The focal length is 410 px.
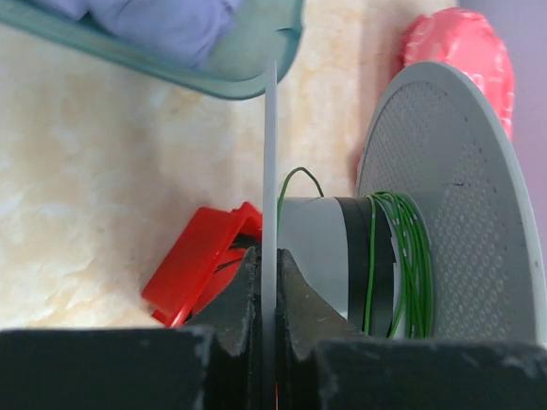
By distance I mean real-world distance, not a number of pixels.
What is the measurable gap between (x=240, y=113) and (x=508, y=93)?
1.183 feet

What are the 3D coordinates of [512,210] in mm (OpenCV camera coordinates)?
(64, 1, 109)

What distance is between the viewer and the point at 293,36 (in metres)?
0.346

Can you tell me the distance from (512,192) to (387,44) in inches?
20.96

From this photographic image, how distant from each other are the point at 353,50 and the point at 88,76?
34.5cm

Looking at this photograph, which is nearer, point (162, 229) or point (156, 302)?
point (156, 302)

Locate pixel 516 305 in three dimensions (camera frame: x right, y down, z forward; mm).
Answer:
(63, 26, 106)

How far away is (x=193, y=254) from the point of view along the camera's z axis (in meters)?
0.350

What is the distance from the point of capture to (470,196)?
12.9cm

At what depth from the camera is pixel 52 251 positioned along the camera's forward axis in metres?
0.314

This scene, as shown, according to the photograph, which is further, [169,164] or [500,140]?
[169,164]

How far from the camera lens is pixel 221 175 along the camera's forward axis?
41.3 cm

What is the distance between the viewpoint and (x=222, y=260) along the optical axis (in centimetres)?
36.0

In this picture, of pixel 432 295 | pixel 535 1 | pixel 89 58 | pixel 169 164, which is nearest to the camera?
pixel 432 295

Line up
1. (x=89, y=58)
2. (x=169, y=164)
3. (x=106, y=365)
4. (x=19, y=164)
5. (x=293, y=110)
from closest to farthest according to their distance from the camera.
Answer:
(x=106, y=365) < (x=19, y=164) < (x=89, y=58) < (x=169, y=164) < (x=293, y=110)

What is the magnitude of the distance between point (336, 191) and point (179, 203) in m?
0.232

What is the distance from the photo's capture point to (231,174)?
1.382ft

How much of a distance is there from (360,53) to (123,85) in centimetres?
33.2

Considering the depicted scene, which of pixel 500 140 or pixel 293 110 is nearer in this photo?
pixel 500 140

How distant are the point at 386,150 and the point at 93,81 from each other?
0.245 m

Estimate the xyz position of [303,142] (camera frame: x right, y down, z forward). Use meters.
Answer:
(0.036, -0.075, 0.487)

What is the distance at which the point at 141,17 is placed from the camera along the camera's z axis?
0.986 ft

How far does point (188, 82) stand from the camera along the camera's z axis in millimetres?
288
